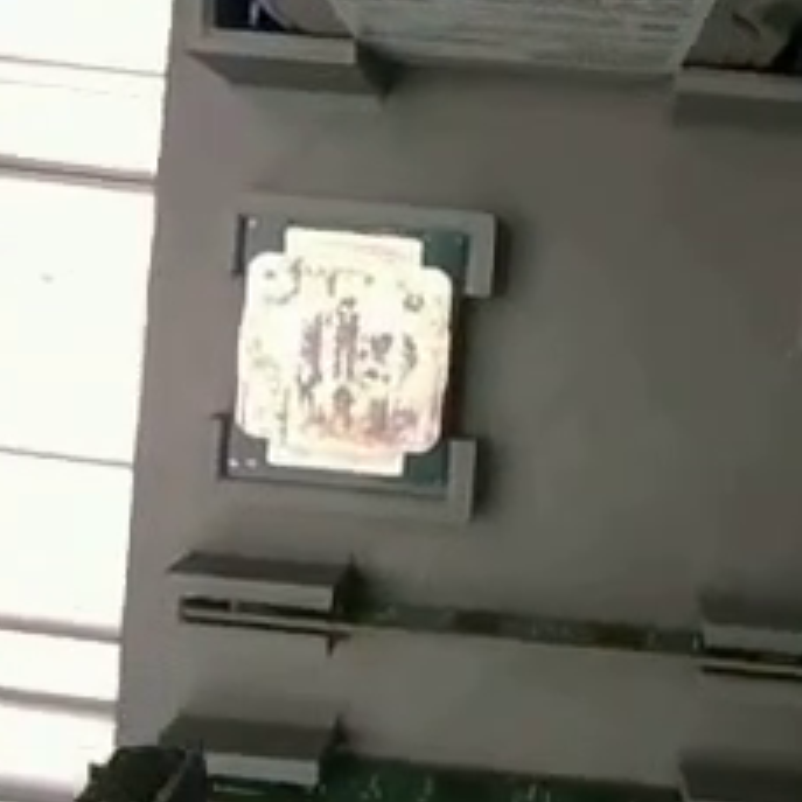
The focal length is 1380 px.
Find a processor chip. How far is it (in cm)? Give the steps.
Position in the image: (348, 316)
Endpoints: (333, 470), (356, 233)
Span in pixels = √((356 - 333)² + (470 - 233)²) = 238 px
Actual span ≈ 4.8 cm
Depth = focal length · actual span / span in pixels = 1380 · 4.8 / 238 = 27.8 cm
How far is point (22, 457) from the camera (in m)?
0.309
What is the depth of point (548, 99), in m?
0.290
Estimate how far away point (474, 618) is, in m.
0.289
